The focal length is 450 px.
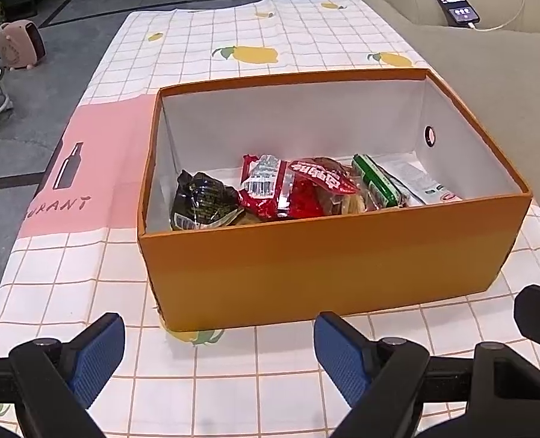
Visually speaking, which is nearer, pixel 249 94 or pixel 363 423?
pixel 363 423

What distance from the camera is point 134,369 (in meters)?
0.33

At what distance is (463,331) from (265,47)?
614mm

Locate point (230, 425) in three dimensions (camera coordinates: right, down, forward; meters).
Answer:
(-0.025, 0.149, 0.299)

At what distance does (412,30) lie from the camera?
0.87 metres

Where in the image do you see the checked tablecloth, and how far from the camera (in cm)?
(241,38), 81.6 cm

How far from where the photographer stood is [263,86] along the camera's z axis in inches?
17.39

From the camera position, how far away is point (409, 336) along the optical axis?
1.143 feet

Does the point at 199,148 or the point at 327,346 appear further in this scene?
the point at 199,148

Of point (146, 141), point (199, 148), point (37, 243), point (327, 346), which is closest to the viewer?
point (327, 346)

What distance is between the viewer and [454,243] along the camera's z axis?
32.0cm

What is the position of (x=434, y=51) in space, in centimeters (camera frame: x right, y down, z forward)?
(32.2, -31.6, 77.8)

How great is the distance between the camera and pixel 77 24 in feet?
7.34

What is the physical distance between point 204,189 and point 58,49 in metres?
1.99

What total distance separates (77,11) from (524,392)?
10.017ft

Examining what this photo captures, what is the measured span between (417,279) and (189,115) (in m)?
0.28

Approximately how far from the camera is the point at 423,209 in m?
0.29

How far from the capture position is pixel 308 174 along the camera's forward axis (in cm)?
39.0
